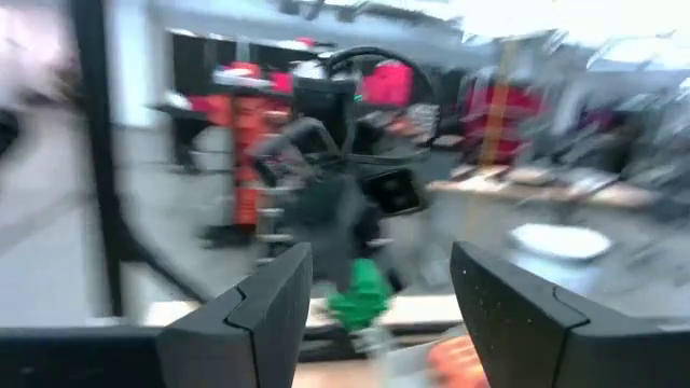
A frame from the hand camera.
Estimate depth: the point at column 389, row 104. (in cm) Just the number.
Answer: 214
Give me the range from the camera to the point at column 342, row 306. (in cm) Just the number.
Answer: 20
Does the point at column 646, row 30 lie farther from the camera than the point at column 660, row 272?
Answer: Yep.
